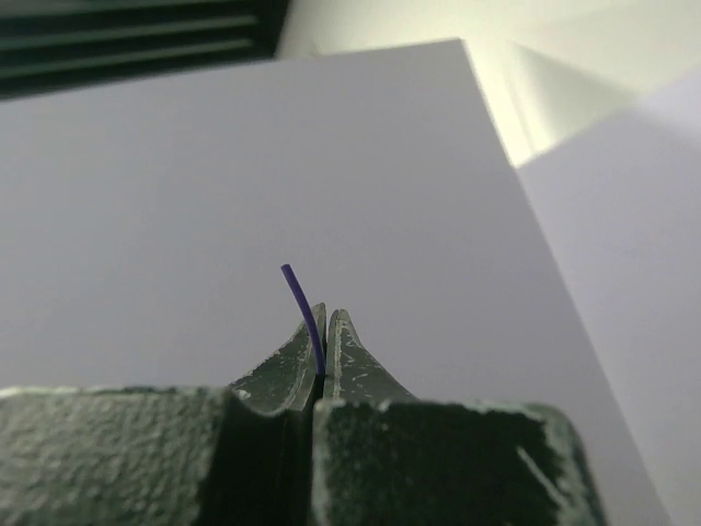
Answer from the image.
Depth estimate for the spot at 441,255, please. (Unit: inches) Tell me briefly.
It's 32.1 inches away.
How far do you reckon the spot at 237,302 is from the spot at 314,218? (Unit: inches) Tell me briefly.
They're about 7.6 inches apart.
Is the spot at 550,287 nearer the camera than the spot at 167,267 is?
No.
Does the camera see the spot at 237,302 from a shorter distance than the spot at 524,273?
Yes.
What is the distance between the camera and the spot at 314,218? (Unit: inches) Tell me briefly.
Estimated at 29.2 inches.
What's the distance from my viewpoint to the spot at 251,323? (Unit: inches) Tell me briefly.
Its depth is about 26.7 inches.
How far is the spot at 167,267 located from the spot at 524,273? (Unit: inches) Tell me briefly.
Around 25.7 inches.
